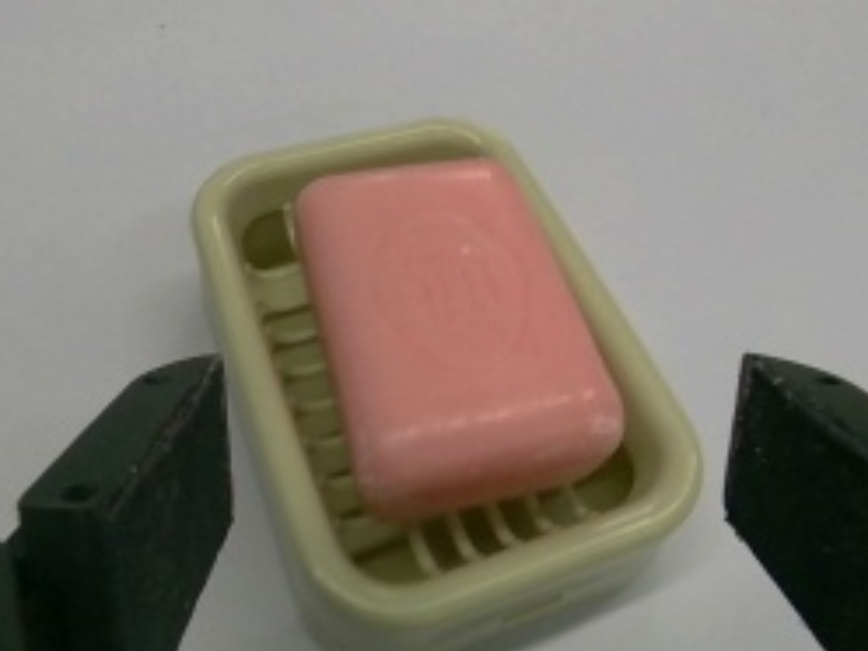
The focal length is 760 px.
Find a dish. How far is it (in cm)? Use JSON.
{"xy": [313, 456], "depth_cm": 16.0}
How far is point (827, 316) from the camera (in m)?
0.216
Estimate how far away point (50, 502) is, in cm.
6.8
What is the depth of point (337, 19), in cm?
27.2
